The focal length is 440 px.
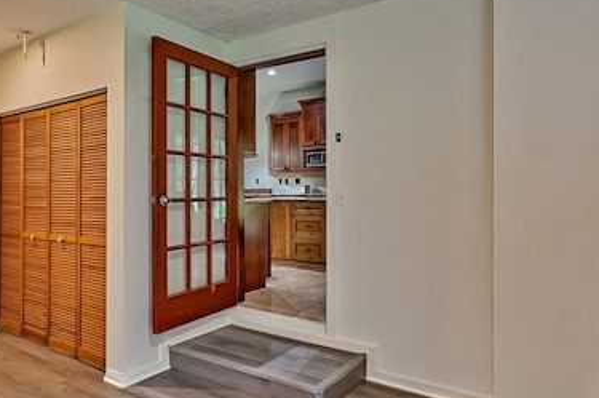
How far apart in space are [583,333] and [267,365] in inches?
63.2

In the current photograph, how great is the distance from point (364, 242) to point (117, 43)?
1967 mm

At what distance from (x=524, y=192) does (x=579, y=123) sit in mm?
376

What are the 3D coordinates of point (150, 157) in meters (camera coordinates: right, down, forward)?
(-0.95, -0.27, 2.72)

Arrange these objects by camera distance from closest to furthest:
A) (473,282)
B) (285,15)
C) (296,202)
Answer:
1. (473,282)
2. (285,15)
3. (296,202)

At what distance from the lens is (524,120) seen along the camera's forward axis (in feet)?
7.11

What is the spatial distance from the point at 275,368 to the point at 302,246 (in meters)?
3.34

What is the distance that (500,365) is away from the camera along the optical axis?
2236 millimetres

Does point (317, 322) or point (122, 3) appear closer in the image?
point (122, 3)

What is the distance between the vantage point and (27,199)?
338cm

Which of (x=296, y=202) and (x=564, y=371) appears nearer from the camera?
(x=564, y=371)

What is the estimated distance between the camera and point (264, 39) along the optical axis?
126 inches

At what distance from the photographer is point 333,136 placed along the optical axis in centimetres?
287

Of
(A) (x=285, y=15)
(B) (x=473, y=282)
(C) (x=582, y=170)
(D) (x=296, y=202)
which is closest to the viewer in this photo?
(C) (x=582, y=170)

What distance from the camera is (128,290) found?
263 centimetres

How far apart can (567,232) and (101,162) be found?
269 cm

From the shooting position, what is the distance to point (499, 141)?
2226 mm

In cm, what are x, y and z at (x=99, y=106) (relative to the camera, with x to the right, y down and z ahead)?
(-134, -62, 283)

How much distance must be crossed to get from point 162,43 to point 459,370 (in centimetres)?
257

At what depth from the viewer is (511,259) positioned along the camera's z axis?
221 centimetres

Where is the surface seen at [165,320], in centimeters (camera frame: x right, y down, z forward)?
(-85, 76, 271)

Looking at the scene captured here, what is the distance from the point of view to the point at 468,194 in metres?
2.44
